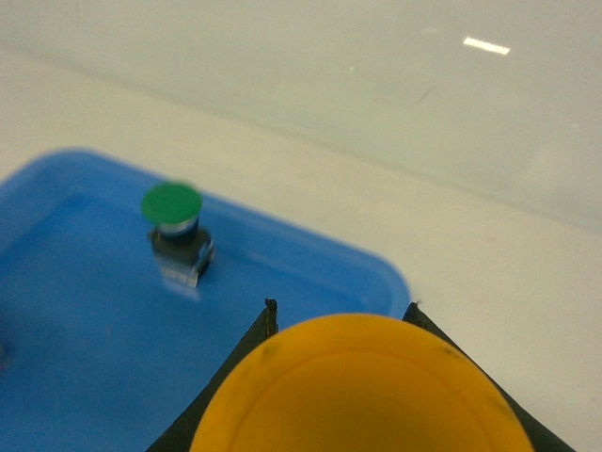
<question>Would the green button at x=173, y=202 be more than 60 cm from the camera in this shot? (Y/N)</question>
<answer>N</answer>
<question>What distance separates point x=441, y=243 from the camera in cm? Tell me briefly.</question>
<answer>Close to 35 cm.</answer>
<question>Nearer to camera: point x=200, y=283, or point x=249, y=355? Tell me briefly.</question>
<answer>The closer one is point x=249, y=355.</answer>
<question>Can you measure point x=394, y=320 to the green button at x=173, y=202 in cm? Tell me briefly.</question>
<answer>That's roughly 19 cm.</answer>
<question>Point x=237, y=215: less than 45 cm from camera? (Y/N)</question>
<answer>Y</answer>
<question>Find how much deeper point x=515, y=383 is than point x=462, y=363 in this image. (in cm) Tell me briefly.</question>
<answer>Around 19 cm, I think.</answer>
<question>Can you tell how far point x=394, y=320 is from the camera in cm? Tell me briefly.</question>
<answer>8 cm from the camera.</answer>
